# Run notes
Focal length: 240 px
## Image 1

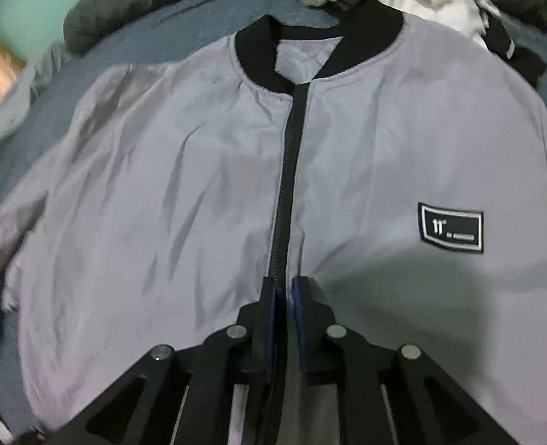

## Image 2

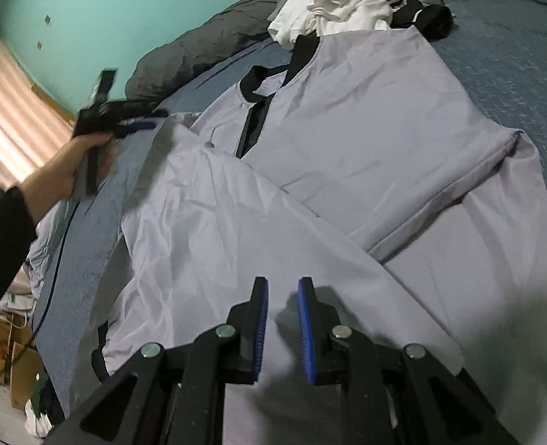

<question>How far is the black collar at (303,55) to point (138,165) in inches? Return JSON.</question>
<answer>{"value_in": 18.9}</answer>
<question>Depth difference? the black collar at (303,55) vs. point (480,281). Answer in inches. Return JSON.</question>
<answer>{"value_in": 8.4}</answer>
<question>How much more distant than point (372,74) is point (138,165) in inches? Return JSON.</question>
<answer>{"value_in": 13.6}</answer>
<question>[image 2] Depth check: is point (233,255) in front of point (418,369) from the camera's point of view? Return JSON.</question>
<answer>{"value": false}</answer>
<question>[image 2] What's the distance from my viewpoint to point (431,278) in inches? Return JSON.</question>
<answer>{"value_in": 4.4}</answer>
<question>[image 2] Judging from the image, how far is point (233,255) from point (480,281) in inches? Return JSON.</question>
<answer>{"value_in": 6.1}</answer>
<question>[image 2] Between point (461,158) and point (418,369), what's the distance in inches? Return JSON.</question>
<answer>{"value_in": 5.1}</answer>
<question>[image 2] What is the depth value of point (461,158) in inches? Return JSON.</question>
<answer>{"value_in": 4.5}</answer>
